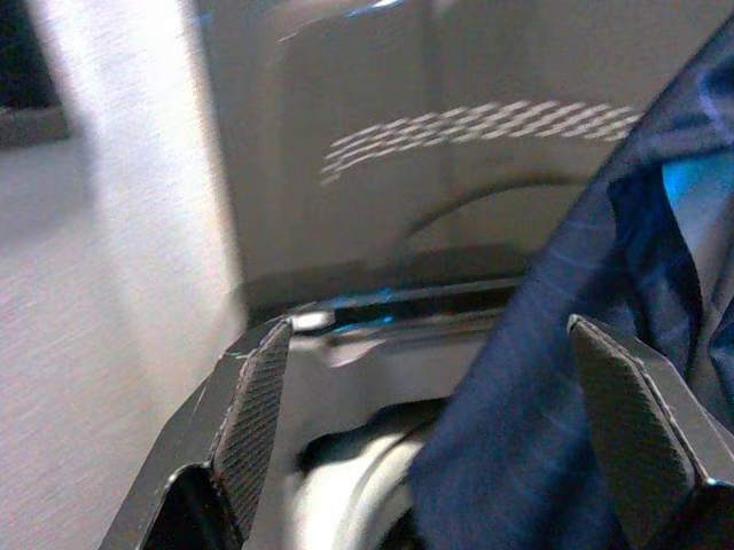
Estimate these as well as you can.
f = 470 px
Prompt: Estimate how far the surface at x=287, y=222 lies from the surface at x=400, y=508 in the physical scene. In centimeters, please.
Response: That's roughly 27.1 centimeters.

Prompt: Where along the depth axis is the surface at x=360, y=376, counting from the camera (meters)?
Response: Depth: 0.368 meters.

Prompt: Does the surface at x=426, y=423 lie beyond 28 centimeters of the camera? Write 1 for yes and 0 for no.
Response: 1

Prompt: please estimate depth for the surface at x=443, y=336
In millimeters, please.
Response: The surface at x=443, y=336 sits about 374 millimeters away.

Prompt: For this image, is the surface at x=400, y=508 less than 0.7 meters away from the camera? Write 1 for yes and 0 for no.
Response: 1

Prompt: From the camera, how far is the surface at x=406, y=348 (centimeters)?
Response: Somewhere near 37.2 centimeters.

